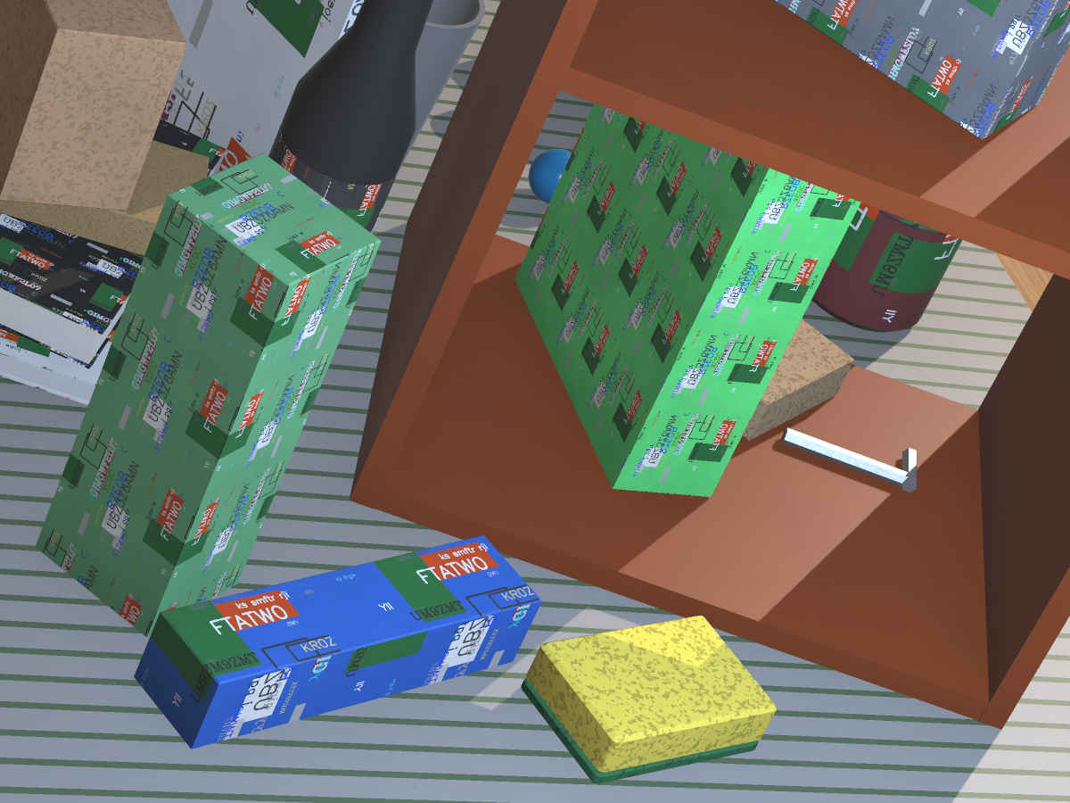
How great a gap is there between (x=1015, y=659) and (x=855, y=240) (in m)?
0.321

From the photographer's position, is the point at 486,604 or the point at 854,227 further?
the point at 854,227

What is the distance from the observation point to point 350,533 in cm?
169.3

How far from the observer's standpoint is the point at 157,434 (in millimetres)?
1540

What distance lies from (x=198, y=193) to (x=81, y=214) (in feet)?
0.720

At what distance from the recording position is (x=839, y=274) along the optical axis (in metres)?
1.982

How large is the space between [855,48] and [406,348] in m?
0.251

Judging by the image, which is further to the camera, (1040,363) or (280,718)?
(1040,363)

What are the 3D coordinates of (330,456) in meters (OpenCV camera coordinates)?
(-0.098, 0.026, 1.734)

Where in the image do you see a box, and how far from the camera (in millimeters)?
[672, 293], 1736 millimeters

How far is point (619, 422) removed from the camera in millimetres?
1773

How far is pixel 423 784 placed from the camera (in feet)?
5.163

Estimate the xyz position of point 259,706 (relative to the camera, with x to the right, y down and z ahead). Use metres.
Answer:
(-0.117, 0.130, 1.547)

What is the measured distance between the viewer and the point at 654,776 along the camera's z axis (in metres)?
1.635

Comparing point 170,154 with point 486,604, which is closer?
point 486,604

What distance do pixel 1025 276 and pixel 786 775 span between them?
2.093m

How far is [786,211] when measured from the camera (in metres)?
1.686

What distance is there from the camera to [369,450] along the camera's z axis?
1701 mm
